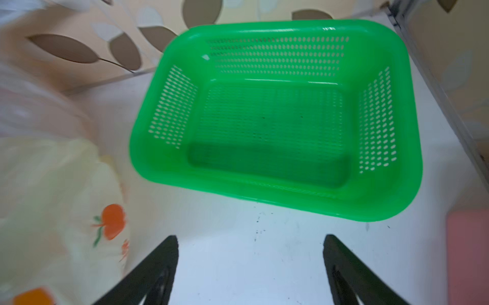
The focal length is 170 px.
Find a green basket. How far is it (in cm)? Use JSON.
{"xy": [277, 117], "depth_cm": 33.4}
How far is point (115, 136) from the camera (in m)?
0.400
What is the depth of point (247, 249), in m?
0.272
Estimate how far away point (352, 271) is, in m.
0.072
